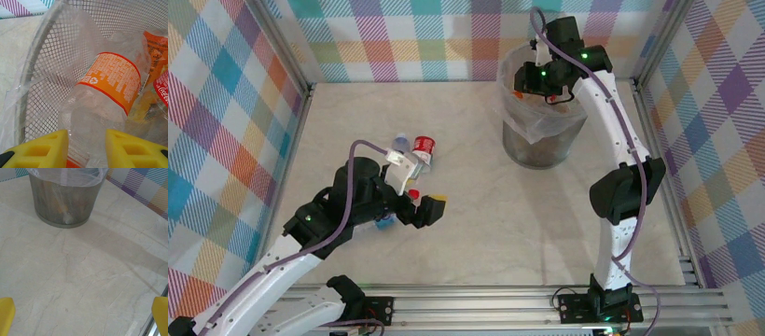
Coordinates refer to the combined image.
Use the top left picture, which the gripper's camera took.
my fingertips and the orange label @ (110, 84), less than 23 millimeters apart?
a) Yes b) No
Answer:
b
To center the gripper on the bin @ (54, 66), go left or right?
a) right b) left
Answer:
b
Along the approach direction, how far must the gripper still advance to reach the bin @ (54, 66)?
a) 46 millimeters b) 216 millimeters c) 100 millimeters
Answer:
a
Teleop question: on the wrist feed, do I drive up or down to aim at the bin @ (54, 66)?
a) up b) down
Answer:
a
